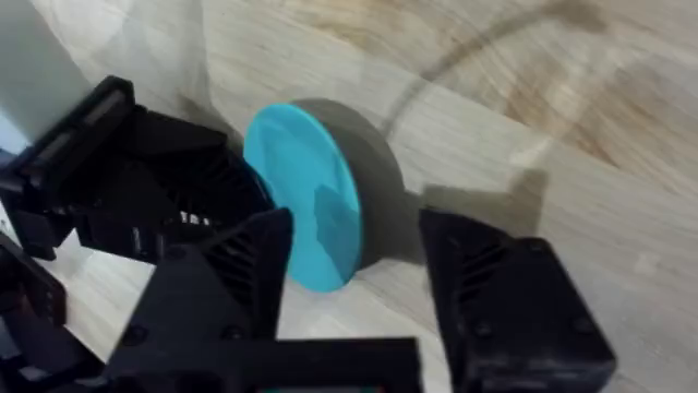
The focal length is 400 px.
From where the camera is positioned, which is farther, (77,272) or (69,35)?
(77,272)

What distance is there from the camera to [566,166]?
0.186 metres

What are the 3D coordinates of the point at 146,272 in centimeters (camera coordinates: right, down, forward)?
(-19.5, 7.7, 37.5)

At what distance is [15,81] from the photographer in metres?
0.186

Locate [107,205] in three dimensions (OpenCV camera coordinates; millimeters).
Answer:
(-124, 8, 201)

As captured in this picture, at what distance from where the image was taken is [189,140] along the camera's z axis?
9.83 inches

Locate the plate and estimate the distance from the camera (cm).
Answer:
(305, 202), 24.1 cm

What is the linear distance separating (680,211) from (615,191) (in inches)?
0.99

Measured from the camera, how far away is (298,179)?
241mm

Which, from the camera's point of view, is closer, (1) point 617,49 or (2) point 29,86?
(1) point 617,49

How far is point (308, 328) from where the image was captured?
11.74 inches

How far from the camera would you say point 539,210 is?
0.198m

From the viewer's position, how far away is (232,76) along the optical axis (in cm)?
26.0

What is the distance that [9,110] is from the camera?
0.603ft

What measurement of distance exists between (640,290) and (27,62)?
0.312 m

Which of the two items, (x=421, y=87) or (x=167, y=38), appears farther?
(x=167, y=38)

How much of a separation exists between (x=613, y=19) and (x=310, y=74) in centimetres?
15.0

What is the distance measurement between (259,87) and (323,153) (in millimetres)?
73
